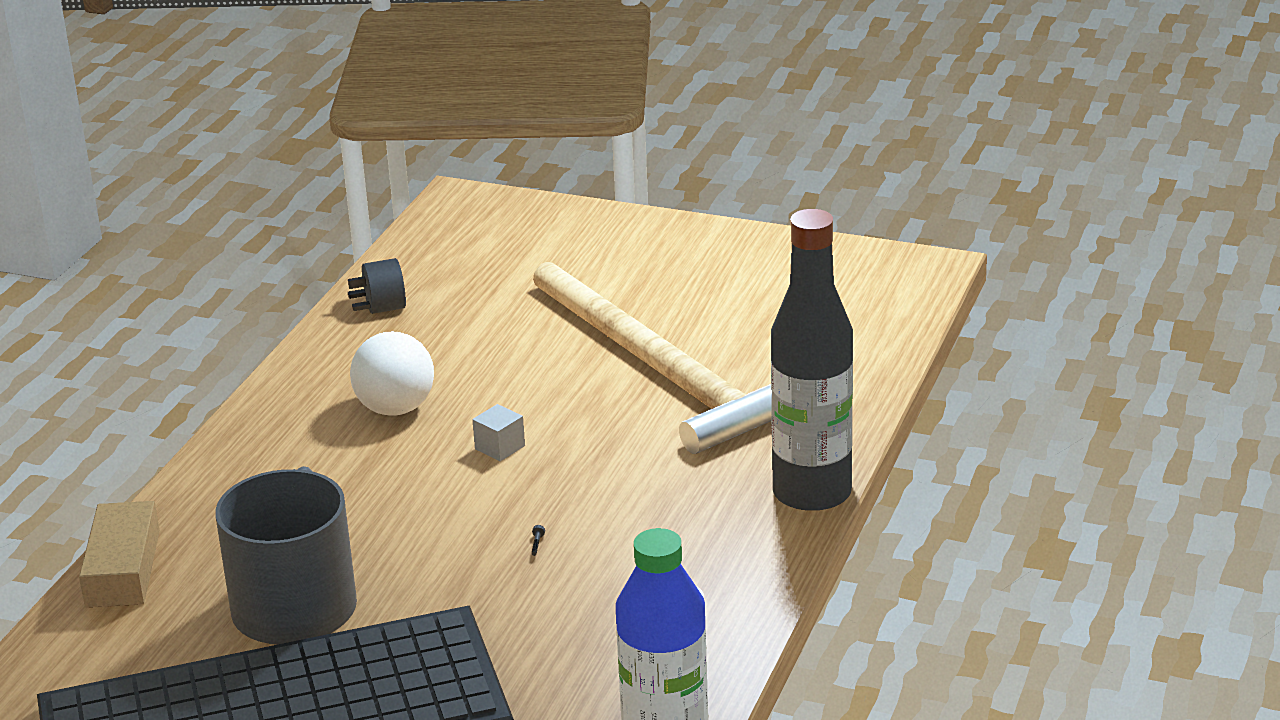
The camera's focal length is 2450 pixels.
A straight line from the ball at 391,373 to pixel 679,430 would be 0.23 metres long.
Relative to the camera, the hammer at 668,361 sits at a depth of 1.97 metres.
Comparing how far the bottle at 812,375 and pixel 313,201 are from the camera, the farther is pixel 313,201.
